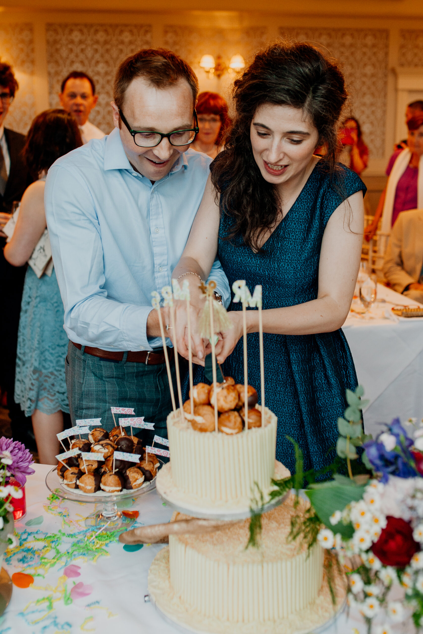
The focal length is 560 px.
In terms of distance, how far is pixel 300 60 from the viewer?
52.6 inches

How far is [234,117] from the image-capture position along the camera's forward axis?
5.04ft

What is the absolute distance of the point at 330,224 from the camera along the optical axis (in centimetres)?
152

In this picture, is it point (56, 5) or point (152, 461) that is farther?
point (56, 5)

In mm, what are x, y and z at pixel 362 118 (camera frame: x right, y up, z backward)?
(2175, 2866, -8094)

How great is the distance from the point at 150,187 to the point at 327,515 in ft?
3.66

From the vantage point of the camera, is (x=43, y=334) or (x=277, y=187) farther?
(x=43, y=334)

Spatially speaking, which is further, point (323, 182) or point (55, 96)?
point (55, 96)

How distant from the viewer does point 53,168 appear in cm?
159

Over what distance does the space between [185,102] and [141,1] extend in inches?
260

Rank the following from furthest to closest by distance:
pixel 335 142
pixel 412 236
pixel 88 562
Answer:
1. pixel 412 236
2. pixel 335 142
3. pixel 88 562

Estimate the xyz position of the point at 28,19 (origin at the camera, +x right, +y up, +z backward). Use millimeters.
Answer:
(-2363, 3844, -7258)

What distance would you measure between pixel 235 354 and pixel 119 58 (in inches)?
272

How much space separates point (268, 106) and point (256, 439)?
82cm

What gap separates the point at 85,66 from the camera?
24.4 feet

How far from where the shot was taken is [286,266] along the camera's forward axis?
1.57m

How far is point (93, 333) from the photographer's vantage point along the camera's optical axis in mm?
1475

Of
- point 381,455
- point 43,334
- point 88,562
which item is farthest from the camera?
point 43,334

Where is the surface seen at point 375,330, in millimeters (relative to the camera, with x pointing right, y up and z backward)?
(812, -68, -2785)

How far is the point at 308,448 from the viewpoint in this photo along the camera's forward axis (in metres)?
1.59

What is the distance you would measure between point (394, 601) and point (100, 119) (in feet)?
25.1

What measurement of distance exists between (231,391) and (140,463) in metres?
0.43

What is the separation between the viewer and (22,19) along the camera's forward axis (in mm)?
7266
